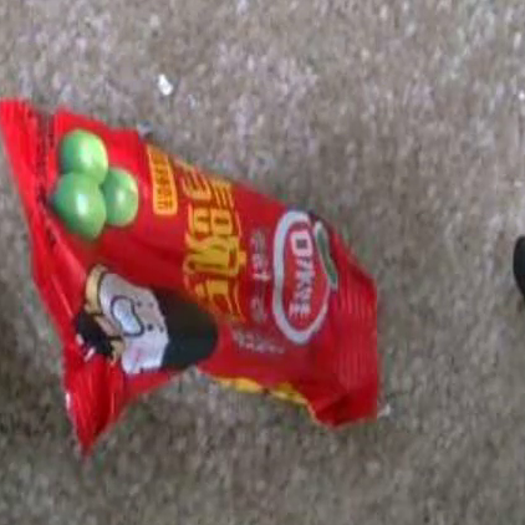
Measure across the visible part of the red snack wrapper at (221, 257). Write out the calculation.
Physical size ~ 5.9 cm
Endpoints: (34, 275), (346, 246)
Size in pixels = sqrt((346 - 34)**2 + (275 - 246)**2) = 313 px
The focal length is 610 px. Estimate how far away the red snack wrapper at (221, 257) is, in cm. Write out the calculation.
Depth = focal length * physical size / size in pixels = 610 * 5.9 / 313 = 11.5 cm
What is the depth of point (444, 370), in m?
0.125
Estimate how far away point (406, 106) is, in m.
0.125
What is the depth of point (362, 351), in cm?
11.7
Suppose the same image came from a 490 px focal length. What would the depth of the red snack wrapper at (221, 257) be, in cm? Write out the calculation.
Depth = focal length * physical size / size in pixels = 490 * 5.9 / 313 = 9.2 cm
